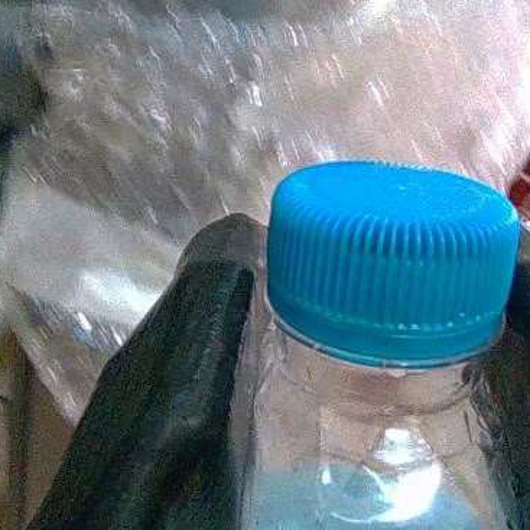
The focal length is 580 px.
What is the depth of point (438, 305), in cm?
6.3
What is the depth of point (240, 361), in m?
0.063
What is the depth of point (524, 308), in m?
0.070
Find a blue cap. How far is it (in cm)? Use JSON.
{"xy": [387, 252], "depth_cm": 6.1}
